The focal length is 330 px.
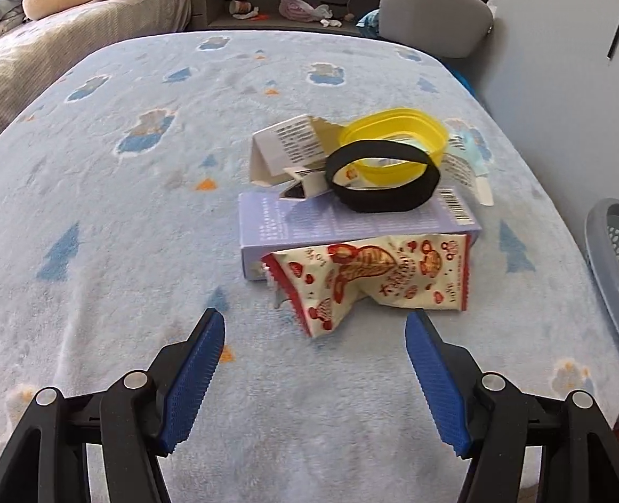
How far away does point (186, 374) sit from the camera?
8.0 centimetres

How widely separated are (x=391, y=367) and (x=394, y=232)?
7.5cm

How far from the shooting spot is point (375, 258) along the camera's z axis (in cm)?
15.9

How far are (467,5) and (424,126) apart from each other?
0.807 metres

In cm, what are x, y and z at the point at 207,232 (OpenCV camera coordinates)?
(-6.7, -1.2, 21.0)

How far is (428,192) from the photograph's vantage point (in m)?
0.187

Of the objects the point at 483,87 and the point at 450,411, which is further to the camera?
the point at 483,87

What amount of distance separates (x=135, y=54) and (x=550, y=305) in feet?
2.148

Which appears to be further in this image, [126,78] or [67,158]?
[126,78]

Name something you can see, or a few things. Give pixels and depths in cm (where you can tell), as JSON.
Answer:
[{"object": "black band", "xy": [381, 176]}, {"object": "torn white carton", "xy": [286, 148], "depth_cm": 17.5}, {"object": "yellow plastic lid", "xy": [392, 137]}, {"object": "grey chair", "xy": [434, 20], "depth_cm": 70.3}, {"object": "blue blanket-covered table", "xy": [98, 207], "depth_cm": 21.5}, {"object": "crumpled red-and-cream snack wrapper", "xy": [367, 282], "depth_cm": 17.8}]

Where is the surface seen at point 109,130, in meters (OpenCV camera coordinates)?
(-0.210, -0.124, 0.280)

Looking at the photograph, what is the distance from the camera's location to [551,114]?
0.565 meters

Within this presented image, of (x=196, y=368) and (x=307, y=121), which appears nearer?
(x=196, y=368)

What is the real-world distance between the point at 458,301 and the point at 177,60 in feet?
1.583

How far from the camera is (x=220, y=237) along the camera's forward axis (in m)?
0.208

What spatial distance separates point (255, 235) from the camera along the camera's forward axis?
171 mm

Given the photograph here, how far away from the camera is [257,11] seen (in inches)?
43.77

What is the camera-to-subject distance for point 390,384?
0.517 feet
